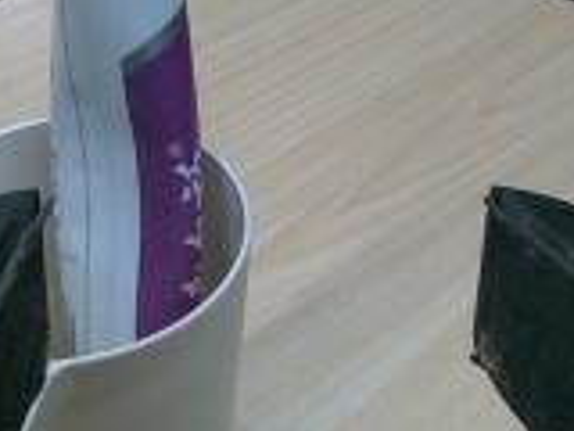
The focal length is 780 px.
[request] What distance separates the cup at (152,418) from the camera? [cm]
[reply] 16 cm.
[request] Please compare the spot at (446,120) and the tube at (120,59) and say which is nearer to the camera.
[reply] It's the tube at (120,59).
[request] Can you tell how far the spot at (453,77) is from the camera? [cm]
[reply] Close to 39 cm.
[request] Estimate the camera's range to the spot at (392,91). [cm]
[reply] Approximately 38 cm.
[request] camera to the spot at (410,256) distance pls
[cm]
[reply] Roughly 30 cm.
